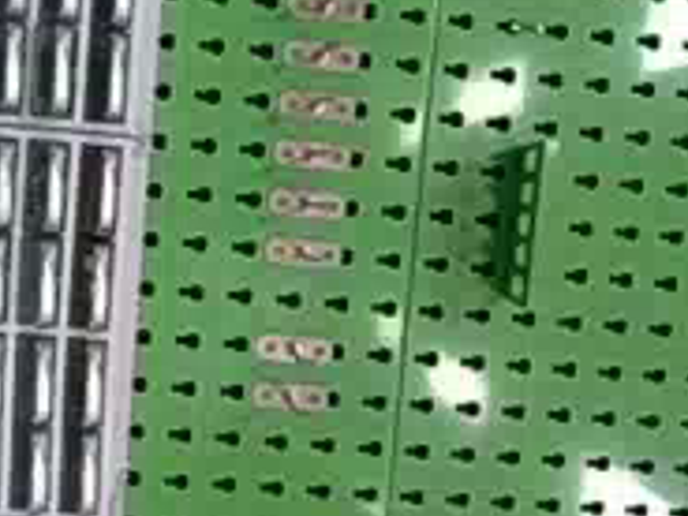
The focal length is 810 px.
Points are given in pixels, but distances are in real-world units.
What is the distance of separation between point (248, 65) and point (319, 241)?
0.192m

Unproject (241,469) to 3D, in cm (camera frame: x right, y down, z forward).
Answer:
(-10.9, 22.0, 83.8)

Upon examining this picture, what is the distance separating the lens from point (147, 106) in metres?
0.739

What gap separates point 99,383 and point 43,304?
0.261 feet

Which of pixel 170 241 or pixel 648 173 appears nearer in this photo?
pixel 170 241

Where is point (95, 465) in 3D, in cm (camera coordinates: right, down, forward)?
(-20.9, 17.4, 66.0)

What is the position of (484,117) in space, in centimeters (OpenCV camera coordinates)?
(14.1, -14.4, 84.5)

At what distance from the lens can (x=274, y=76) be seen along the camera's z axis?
2.665ft

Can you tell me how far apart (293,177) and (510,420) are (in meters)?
0.344

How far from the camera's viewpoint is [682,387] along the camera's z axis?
0.897 m

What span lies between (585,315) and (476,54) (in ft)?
0.971

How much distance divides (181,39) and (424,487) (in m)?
0.529

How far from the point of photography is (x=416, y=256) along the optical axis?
846 mm

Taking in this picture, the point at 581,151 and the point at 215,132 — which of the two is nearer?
the point at 215,132

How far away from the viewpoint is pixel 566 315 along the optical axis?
2.862 ft

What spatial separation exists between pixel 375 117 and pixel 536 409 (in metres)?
0.351

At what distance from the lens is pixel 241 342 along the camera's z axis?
847mm

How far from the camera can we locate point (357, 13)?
0.819 meters

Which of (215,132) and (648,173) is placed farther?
(648,173)

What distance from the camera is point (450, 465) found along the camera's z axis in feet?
2.851

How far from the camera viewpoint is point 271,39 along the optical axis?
2.653 ft
